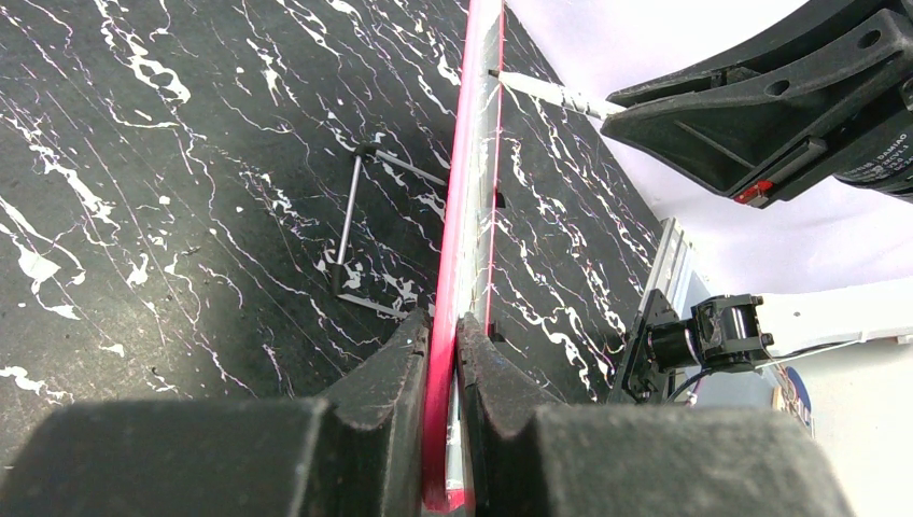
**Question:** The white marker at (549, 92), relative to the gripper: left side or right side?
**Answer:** right

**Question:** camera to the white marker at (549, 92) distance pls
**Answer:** ~249 mm

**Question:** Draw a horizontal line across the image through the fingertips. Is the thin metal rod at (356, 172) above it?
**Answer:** yes

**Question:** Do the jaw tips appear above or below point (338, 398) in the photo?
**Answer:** above

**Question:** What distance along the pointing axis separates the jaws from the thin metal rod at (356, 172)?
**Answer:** ~247 mm

